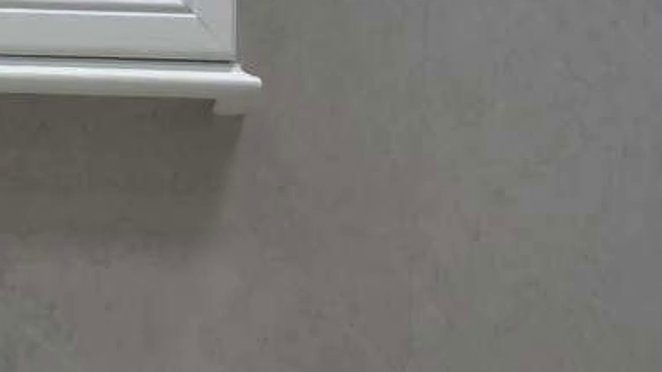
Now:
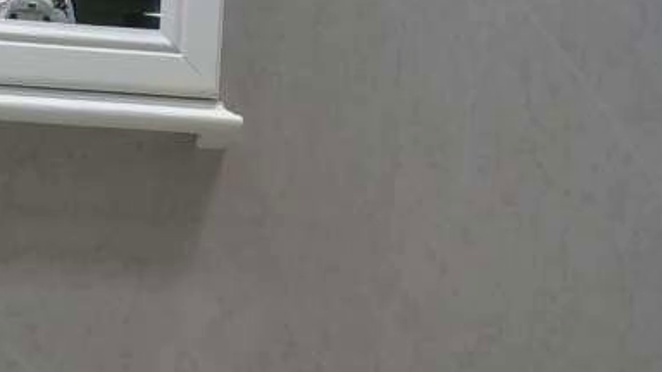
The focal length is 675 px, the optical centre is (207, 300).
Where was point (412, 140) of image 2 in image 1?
[441, 98]
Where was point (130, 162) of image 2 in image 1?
[145, 132]
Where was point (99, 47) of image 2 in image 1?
[108, 10]
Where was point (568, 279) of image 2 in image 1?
[609, 240]
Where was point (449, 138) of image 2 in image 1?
[480, 94]
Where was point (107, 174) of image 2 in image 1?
[123, 146]
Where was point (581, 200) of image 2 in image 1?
[623, 155]
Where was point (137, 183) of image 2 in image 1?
[153, 154]
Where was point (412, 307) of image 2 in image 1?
[445, 274]
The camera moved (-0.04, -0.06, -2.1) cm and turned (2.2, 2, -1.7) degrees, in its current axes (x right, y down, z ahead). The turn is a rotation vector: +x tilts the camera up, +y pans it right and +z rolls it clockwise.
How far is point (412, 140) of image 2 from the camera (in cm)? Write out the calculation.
Match in image 1: (441, 98)
Lens distortion: small
With the camera's turn undone = (441, 98) rotated by (-2.2, -2, 1.7) degrees = (418, 135)
Disparity in x = 418 - 412 = 6 px, too small to triangulate
Depth ~ 65.2 cm
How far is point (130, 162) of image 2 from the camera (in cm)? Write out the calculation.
Match in image 1: (145, 132)
Lens distortion: small
With the camera's turn undone = (145, 132) rotated by (-2.2, -2, 1.7) degrees = (126, 157)
Disparity in y = 157 - 162 = -5 px, too small to triangulate
Depth ~ 63.8 cm
